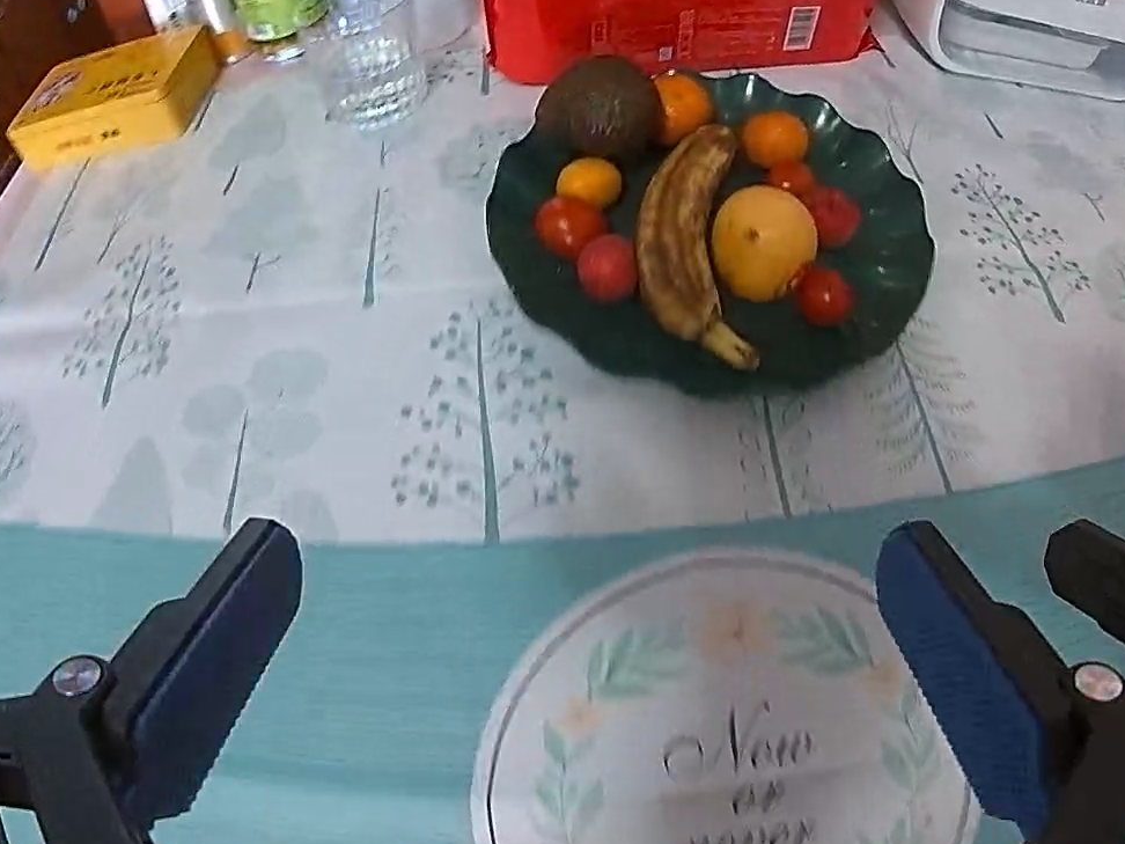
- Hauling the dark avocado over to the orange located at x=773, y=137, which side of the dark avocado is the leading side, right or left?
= right
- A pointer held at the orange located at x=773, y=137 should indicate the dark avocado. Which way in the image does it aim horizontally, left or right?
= left
